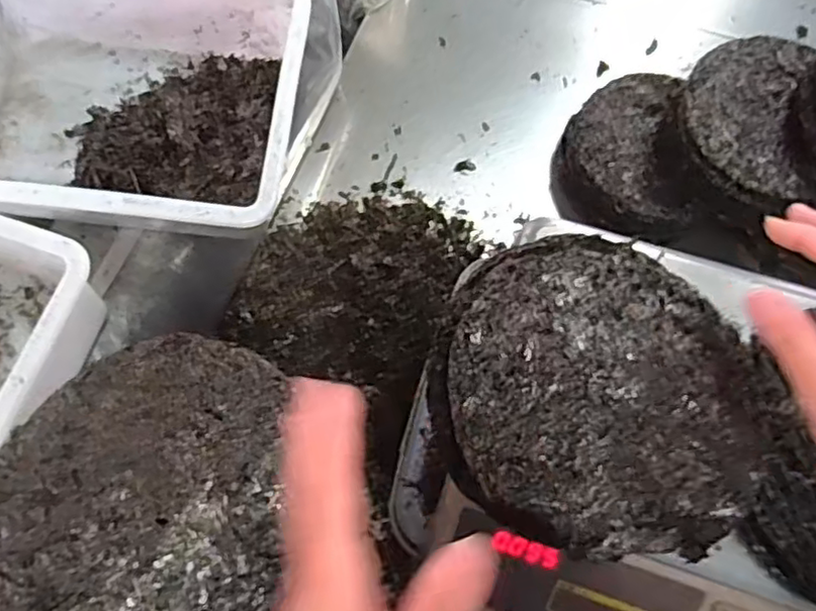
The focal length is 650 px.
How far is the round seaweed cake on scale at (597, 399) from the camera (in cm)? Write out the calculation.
Edges: (429, 409), (759, 409)
Real size ~ 21.3 cm
Size in pixels = 759 - 429 = 330 px
Distance = focal length * real size / size in pixels = 650 * 21.3 / 330 = 42.0 cm
